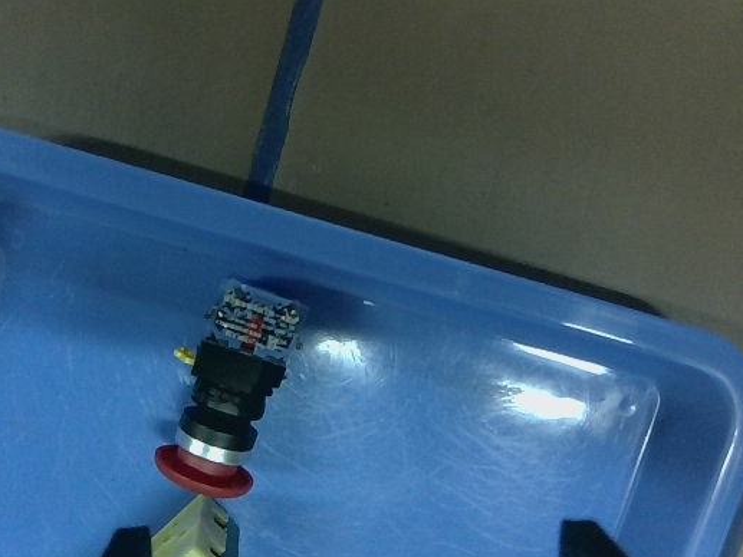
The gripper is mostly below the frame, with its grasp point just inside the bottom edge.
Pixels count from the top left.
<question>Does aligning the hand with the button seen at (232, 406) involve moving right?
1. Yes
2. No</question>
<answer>2</answer>
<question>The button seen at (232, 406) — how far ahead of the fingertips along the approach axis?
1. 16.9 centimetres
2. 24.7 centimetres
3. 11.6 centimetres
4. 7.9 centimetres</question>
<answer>4</answer>
